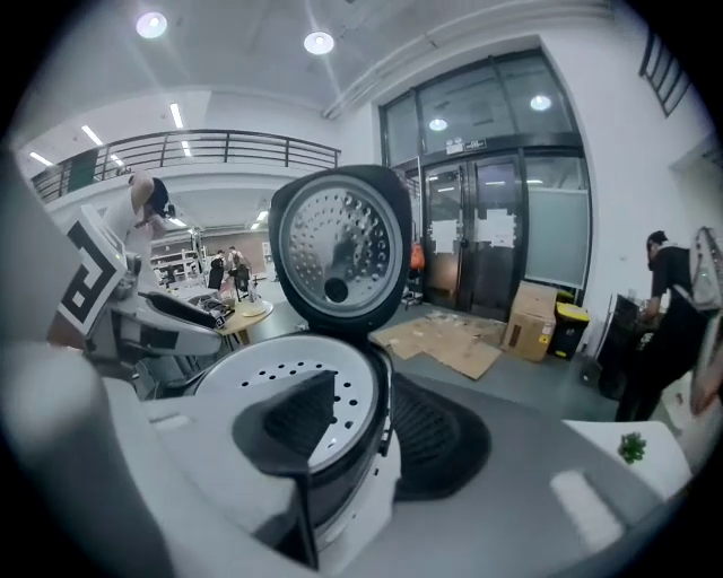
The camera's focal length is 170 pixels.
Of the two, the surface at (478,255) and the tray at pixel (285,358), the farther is the surface at (478,255).
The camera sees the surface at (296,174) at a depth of ten feet.
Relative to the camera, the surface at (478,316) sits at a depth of eight feet.
